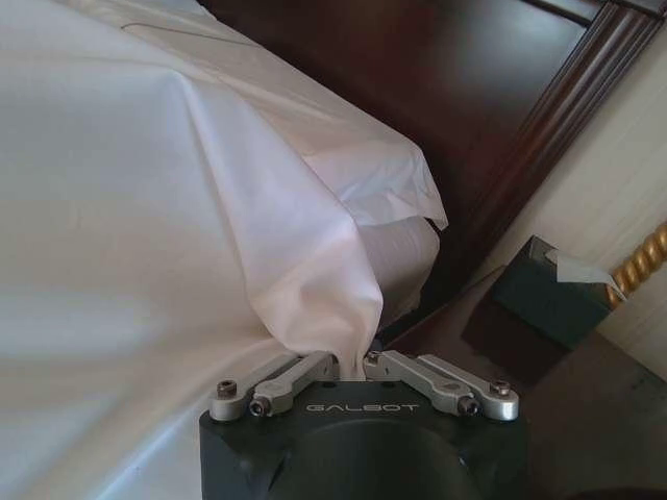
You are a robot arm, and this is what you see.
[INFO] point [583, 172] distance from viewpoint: 71.2 cm
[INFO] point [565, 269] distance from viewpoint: 51.2 cm
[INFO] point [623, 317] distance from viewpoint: 70.0 cm
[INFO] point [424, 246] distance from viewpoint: 74.6 cm
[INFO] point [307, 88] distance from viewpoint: 83.1 cm
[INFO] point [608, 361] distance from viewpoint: 55.3 cm
